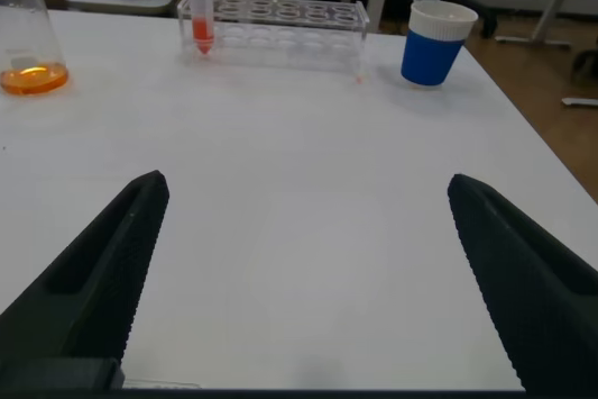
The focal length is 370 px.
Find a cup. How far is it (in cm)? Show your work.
Location: (442, 20)
Opposite edges: (406, 38), (460, 48)
Apparent size = √((460 − 406)² + (48 − 38)²) = 55 px
Real size ≈ 6.6 cm
Depth = focal length × real size / apparent size = 370 × 6.6 / 55 = 44.4 cm
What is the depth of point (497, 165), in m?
0.377
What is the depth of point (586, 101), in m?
2.005
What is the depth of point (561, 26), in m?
3.060
